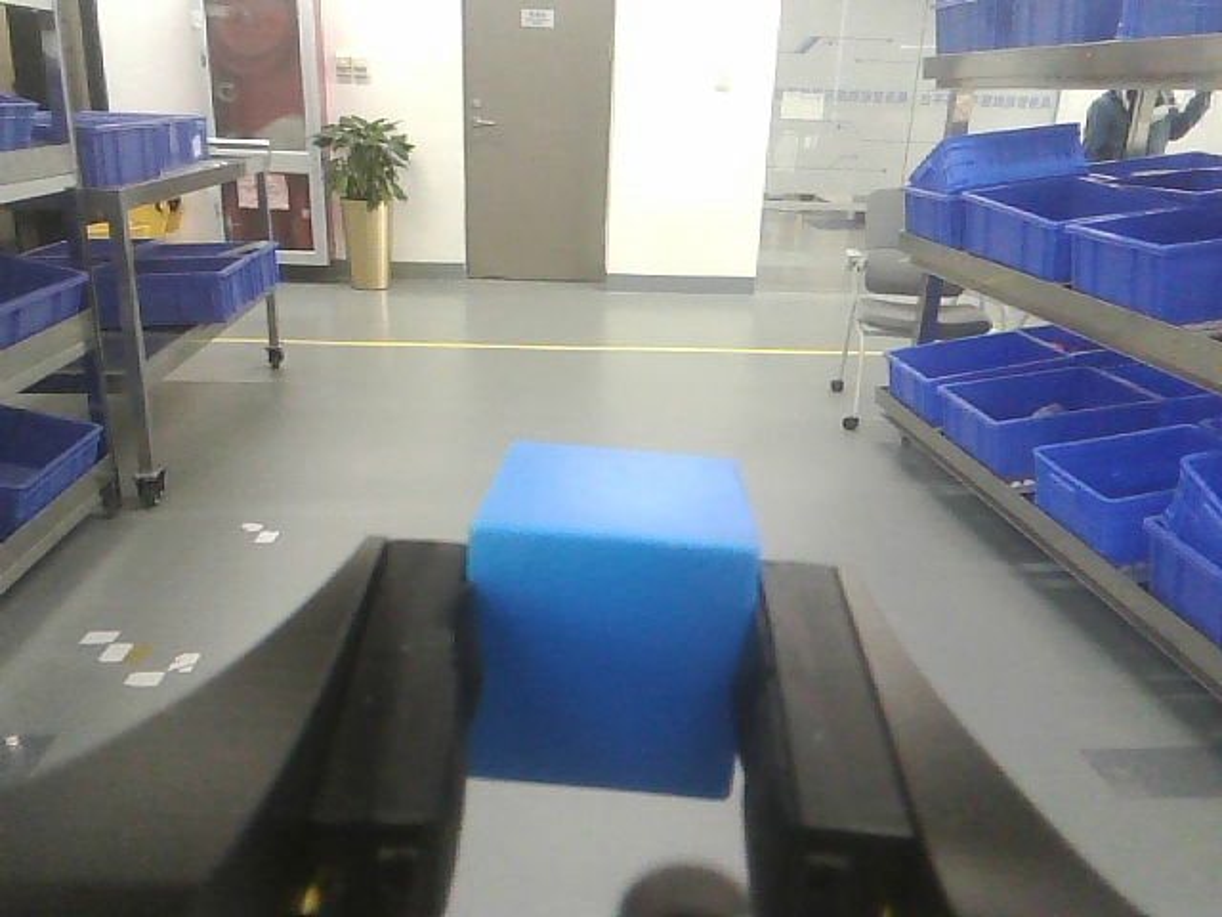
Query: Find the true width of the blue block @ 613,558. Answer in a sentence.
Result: The blue block @ 613,558 is approximately 2.9 centimeters in width.
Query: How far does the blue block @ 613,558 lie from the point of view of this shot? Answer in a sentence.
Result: From the viewpoint of this photo, the blue block @ 613,558 is 10.0 centimeters away.
